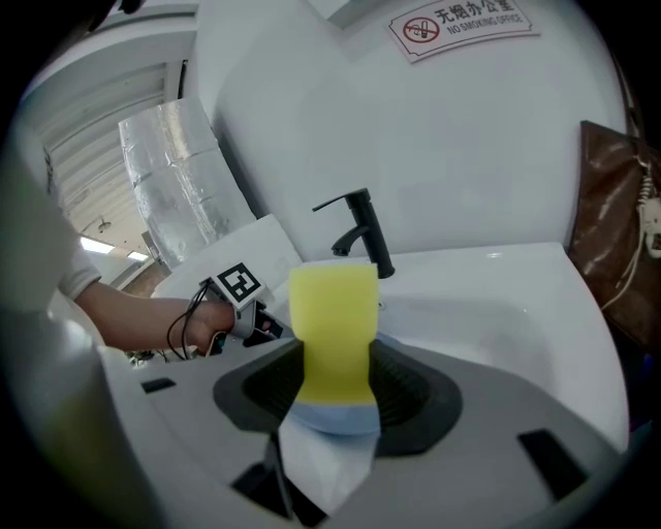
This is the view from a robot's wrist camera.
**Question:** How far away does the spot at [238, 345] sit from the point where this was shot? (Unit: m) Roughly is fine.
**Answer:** 0.19 m.

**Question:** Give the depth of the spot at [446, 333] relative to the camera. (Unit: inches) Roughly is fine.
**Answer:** 9 in.

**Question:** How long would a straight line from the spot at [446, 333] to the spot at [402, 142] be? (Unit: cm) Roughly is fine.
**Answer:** 35 cm.

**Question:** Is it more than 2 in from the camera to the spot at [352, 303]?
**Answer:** Yes.

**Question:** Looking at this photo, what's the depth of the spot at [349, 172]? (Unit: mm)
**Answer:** 335 mm.

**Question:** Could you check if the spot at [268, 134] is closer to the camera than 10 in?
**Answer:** No.

